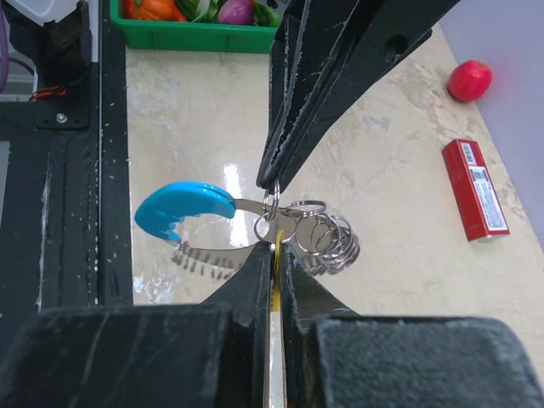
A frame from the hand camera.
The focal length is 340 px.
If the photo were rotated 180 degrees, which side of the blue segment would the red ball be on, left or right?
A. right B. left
B.
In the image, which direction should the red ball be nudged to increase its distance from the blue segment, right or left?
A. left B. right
B.
